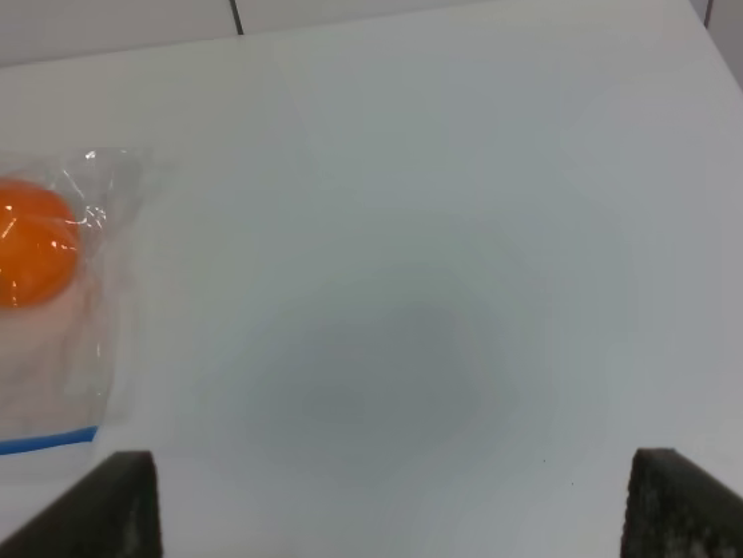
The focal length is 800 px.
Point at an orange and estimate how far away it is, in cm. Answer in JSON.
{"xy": [8, 240], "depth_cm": 46.0}
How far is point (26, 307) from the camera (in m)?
0.492
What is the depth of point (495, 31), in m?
0.621
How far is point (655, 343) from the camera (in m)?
0.432
